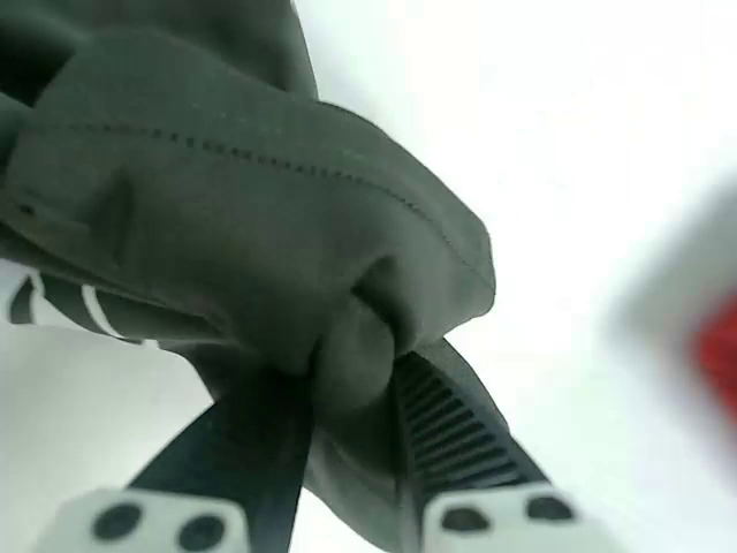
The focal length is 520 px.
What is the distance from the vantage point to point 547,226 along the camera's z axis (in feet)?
0.707

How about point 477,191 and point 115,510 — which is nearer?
point 115,510

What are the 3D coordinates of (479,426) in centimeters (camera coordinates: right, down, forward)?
(1.9, 2.8, 9.8)

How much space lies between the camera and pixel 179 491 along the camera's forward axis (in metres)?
0.080

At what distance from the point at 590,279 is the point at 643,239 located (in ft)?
0.093

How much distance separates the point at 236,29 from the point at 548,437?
202mm

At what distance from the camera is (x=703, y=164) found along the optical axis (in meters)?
0.219

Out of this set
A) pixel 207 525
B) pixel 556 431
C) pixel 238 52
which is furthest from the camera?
pixel 556 431

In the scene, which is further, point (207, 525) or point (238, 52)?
point (238, 52)

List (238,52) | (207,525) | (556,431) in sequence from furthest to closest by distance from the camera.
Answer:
(556,431), (238,52), (207,525)

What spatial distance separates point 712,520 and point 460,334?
0.146 metres

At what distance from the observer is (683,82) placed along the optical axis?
0.706ft

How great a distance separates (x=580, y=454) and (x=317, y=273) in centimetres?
17.1

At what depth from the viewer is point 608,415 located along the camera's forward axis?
225mm

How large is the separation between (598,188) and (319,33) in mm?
128

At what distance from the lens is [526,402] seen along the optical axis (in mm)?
221

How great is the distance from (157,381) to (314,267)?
129 mm

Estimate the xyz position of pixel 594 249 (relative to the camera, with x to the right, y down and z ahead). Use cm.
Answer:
(9.0, -1.2, 21.8)

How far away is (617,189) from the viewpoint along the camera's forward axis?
0.712 feet

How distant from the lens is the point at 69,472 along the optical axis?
0.206 m

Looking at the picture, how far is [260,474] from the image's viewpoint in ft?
0.284

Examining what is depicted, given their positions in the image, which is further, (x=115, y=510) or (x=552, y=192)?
(x=552, y=192)

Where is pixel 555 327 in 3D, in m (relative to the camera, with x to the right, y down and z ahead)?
(0.074, 0.021, 0.220)
